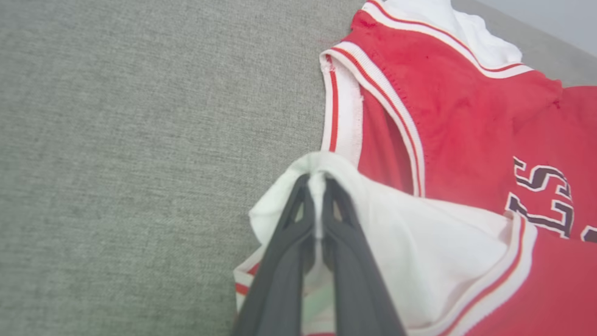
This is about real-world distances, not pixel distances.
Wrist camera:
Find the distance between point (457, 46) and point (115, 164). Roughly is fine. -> 24 centimetres
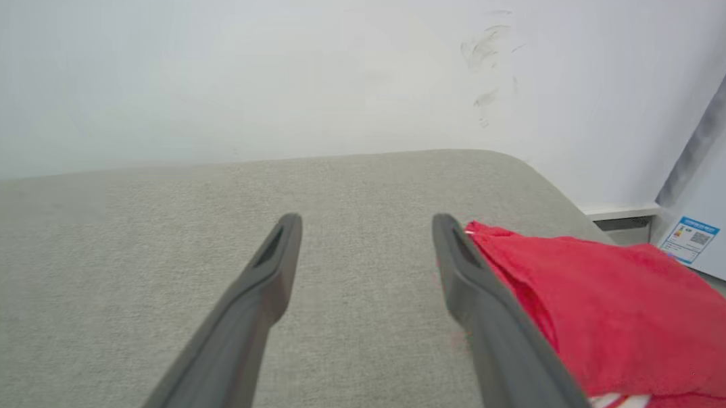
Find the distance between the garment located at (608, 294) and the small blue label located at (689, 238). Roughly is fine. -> 77 centimetres
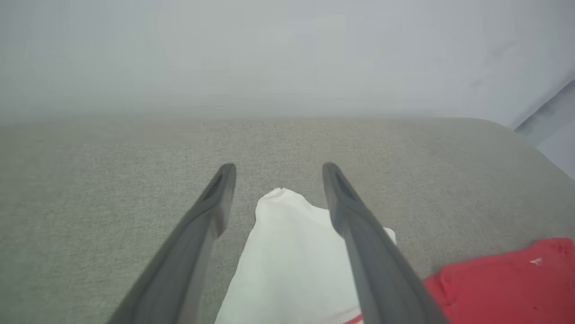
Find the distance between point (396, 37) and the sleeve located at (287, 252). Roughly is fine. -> 46 centimetres
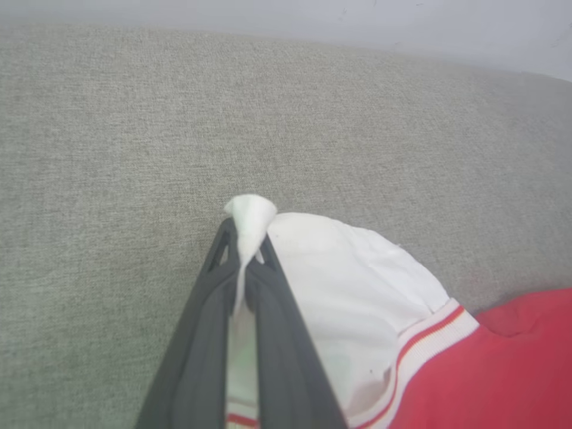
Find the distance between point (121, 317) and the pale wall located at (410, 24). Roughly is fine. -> 52 centimetres
